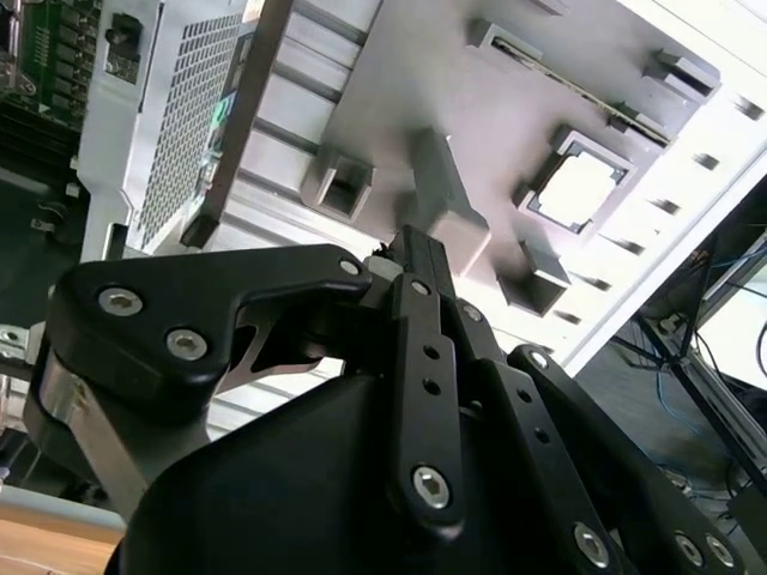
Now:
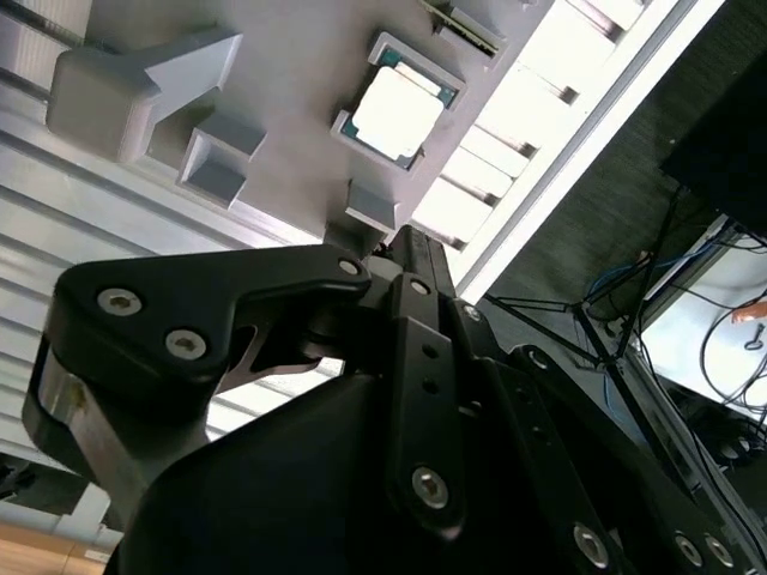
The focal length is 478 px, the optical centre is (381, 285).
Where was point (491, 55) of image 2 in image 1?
[664, 146]
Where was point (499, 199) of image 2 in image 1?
[643, 248]
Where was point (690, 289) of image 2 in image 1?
[746, 286]
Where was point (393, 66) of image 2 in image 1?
[577, 155]
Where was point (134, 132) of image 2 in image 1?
[475, 256]
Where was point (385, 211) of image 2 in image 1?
[557, 267]
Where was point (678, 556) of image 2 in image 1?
on the gripper
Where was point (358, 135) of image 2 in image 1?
[541, 209]
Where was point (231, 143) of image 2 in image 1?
hidden
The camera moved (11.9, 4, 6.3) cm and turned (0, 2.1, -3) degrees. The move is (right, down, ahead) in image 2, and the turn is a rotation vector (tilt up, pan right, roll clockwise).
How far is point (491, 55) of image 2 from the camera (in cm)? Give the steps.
Same point in image 1: (664, 146)
Lens distortion: small
With the camera's turn undone = (664, 146) rotated by (0, -2.1, 3) degrees = (648, 163)
Disparity in x = 648 - 491 = 157 px
Pixels from centre = 648 - 381 = 267 px
Depth = (focal length × move right - pixels from centre × move ahead) / disparity = (478 × 11.9 - 267 × 6.3) / 157 = (5688.2 - 1682.1) / 157 = 4006.1 / 157 = 25.5 cm
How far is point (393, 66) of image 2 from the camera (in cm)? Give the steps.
Same point in image 1: (577, 155)
Lens distortion: small
With the camera's turn undone = (577, 155) rotated by (0, -2.1, 3) degrees = (563, 167)
Disparity in x = 563 - 393 = 170 px
Pixels from centre = 563 - 381 = 182 px
Depth = (focal length × move right - pixels from centre × move ahead) / disparity = (478 × 11.9 - 182 × 6.3) / 170 = (5688.2 - 1146.6) / 170 = 4541.6 / 170 = 26.7 cm
